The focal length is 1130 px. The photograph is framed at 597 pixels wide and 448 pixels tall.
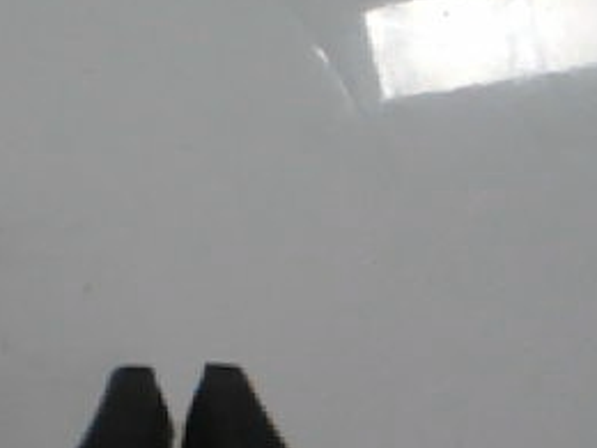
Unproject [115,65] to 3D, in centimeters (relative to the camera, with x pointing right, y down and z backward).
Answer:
(-3.0, -2.6, -18.2)

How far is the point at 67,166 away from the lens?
179 mm

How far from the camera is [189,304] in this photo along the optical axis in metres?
0.174

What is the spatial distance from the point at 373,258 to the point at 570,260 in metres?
0.028

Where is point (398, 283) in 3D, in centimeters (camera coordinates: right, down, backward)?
(1.5, 0.9, -17.1)

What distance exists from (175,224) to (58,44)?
1.46 inches

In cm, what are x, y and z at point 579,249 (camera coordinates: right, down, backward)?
(4.0, 0.3, -17.1)

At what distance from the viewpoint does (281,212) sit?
0.574ft

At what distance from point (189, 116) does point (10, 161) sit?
0.099 ft

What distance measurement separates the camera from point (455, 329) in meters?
0.170

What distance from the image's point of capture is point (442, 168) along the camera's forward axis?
0.175 metres

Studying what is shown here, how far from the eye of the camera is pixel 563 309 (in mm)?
169

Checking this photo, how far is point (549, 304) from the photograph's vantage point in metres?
0.169

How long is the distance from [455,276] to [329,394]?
2.5 centimetres

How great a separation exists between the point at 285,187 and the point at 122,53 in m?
0.035

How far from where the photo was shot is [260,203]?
0.576ft

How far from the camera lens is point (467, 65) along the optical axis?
17.9 centimetres
